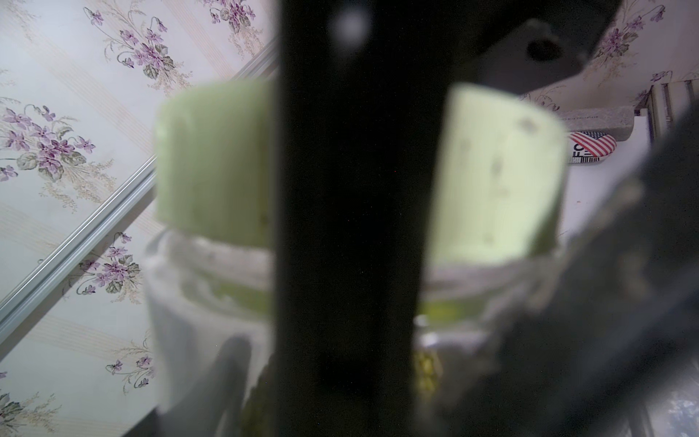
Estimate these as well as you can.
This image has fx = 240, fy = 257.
What's the camera's distance to point (x=622, y=43) (cm)?
49.4 cm
Find the depth of point (x=93, y=317). Use cm.
44.4 cm
Depth check: which is nearer the camera, point (x=54, y=300) or point (x=111, y=404)?
Point (x=54, y=300)
Distance from camera: which is greater, point (x=209, y=54) or point (x=143, y=67)?
Point (x=209, y=54)
How much distance separates the camera from point (x=121, y=40) (cm)?
44.1 cm
How far would I have to move to get from point (x=143, y=67) to point (x=54, y=300) in a straight line (cm)?
41.3 cm
